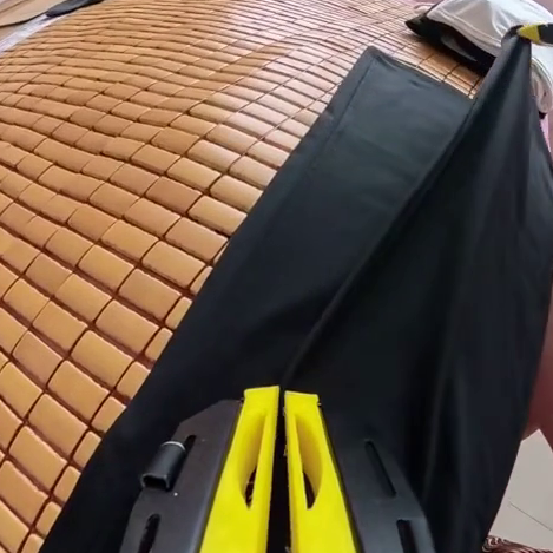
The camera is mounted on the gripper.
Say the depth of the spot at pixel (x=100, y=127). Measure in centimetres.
The camera is 38.4 cm from the spot at pixel (x=100, y=127).

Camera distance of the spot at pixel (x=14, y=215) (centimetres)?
31.4 cm from the camera.

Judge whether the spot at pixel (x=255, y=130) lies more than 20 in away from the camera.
no

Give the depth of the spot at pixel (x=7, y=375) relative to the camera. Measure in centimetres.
Maybe 22.0 cm.

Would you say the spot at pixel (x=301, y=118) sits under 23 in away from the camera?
yes

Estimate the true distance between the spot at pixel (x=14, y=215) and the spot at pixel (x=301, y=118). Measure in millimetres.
The distance is about 340 mm.

